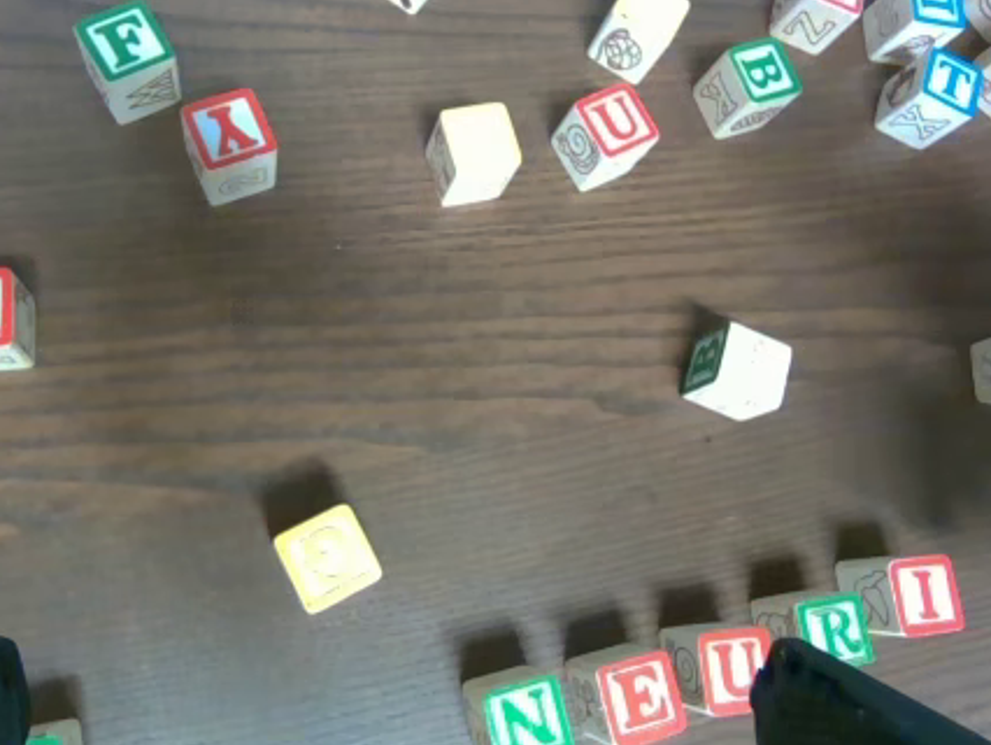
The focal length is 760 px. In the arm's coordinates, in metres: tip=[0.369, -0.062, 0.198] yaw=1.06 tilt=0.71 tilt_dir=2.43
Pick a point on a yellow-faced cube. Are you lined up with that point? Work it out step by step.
Yellow-faced cube: pixel (329, 562)
Spot straight below the gripper: (285, 626)
Gap right in the picture ≈ 0.012 m
Gap up in the picture ≈ 0.023 m
Picture right, in the arm's axes = (cos(yaw), sin(yaw)) = (cos(1.06), sin(1.06)) = (0.489, 0.872)
Picture up, in the arm's axes = (-sin(yaw), cos(yaw)) = (-0.872, 0.489)
Move = gap right × picture right + gap up × picture up = 0.012 × (0.489, 0.872) + 0.023 × (-0.872, 0.489) = (-0.014, 0.022) m
Goal = tip + move = (0.369, -0.062) + (-0.014, 0.022) = (0.355, -0.040) m
Distance to move = √((-0.014)² + 0.022²) = 0.026 m
Lined up (within 0.02 m)? 0.026 ≥ 0.02, so no
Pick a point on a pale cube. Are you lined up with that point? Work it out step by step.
Pale cube: pixel (475, 157)
Spot straight below the gripper: (285, 626)
Gap right in the picture ≈ 0.067 m
Gap up in the picture ≈ 0.188 m
Picture right, in the arm's axes = (cos(yaw), sin(yaw)) = (cos(1.06), sin(1.06)) = (0.489, 0.872)
Picture up, in the arm's axes = (-sin(yaw), cos(yaw)) = (-0.872, 0.489)
Move = gap right × picture right + gap up × picture up = 0.067 × (0.489, 0.872) + 0.188 × (-0.872, 0.489) = (-0.131, 0.150) m
Goal = tip + move = (0.369, -0.062) + (-0.131, 0.150) = (0.238, 0.088) m
Distance to move = √((-0.131)² + 0.150²) = 0.199 m
Lined up (within 0.02 m)? 0.199 ≥ 0.02, so no
